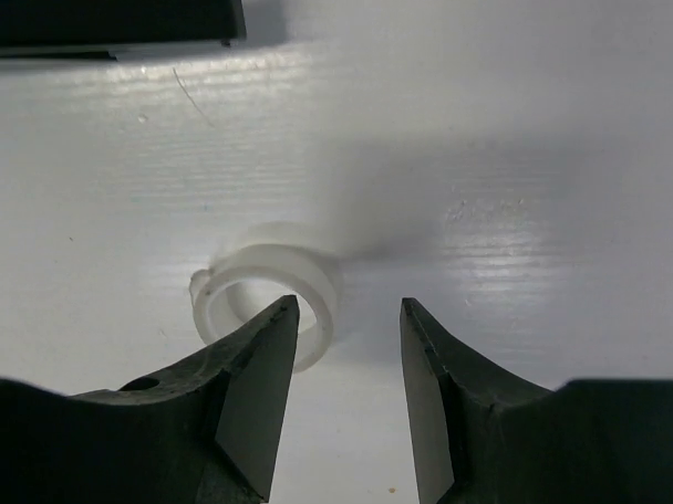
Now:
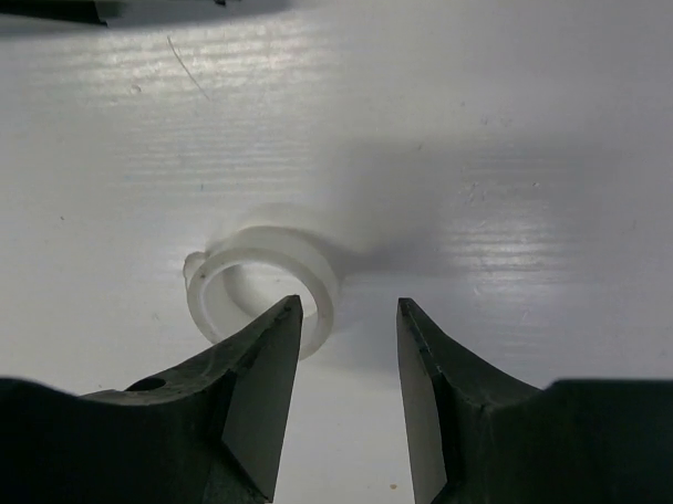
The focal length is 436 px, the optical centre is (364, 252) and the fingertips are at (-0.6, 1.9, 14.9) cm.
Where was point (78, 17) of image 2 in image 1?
[90, 53]
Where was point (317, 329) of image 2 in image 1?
[317, 341]
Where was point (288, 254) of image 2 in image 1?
[289, 271]
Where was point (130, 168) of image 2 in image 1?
[136, 191]
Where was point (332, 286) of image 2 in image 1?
[332, 301]
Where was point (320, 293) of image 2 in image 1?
[320, 307]
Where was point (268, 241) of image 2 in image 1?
[270, 259]
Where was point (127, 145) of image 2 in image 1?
[134, 169]
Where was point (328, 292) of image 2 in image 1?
[328, 306]
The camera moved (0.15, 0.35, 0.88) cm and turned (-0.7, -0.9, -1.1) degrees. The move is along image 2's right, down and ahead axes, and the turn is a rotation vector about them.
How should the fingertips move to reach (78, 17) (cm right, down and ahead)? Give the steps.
In image 1: (90, 53)
Lens distortion: small
Corrected for the turn = (90, 53) rotated by (0.7, 0.9, 1.1) degrees = (102, 43)
Parallax in y = 43 - 17 = 26 px
Pixels from centre = 43 - 252 = -209 px
Depth = (focal length · move down - pixels from centre · move ahead) / parallax = (436 · 0.35 - (-209) · 0.88) / 26 = (152.6 - (-183.92)) / 26 = 336.52 / 26 = 12.9 cm
Right of the camera ≈ -8.6 cm
Down from the camera ≈ -7.0 cm
Offset = (right, down, depth) - fingertips = (-8.6, -7.0, 12.9) - (-0.6, 1.9, 14.9) = (-8.0, -8.9, -2.0) cm
Between the fingers? no
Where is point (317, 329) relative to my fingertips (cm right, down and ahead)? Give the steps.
In image 1: (317, 341)
Lens distortion: small
Corrected for the turn = (317, 341) rotated by (0.7, 0.9, 1.1) degrees = (322, 334)
Parallax in x = 322 - 317 = 5 px, too small to triangulate
Depth by eye ≈ 15.6 cm
Right of the camera = (x - centre x) · depth / focal length = (317 - 364) · 15.6 / 436 = -1.7 cm
Down from the camera = (y - centre y) · depth / focal length = (329 - 252) · 15.6 / 436 = 2.8 cm
Offset = (right, down, depth) - fingertips = (-1.7, 2.8, 15.6) - (-0.6, 1.9, 14.9) = (-1.1, 0.9, 0.7) cm
Between the fingers? maybe
